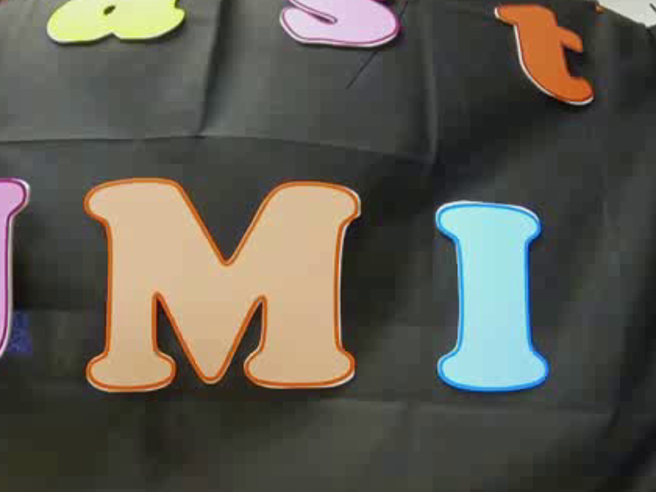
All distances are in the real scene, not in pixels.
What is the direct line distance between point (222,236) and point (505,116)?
44.2 centimeters.
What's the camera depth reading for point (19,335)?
55.3 centimeters.
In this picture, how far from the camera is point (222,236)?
60.3 centimeters.
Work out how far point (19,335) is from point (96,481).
25.2 centimeters.
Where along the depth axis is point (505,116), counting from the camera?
67.6 centimeters.
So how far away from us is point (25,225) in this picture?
57.5 centimeters.
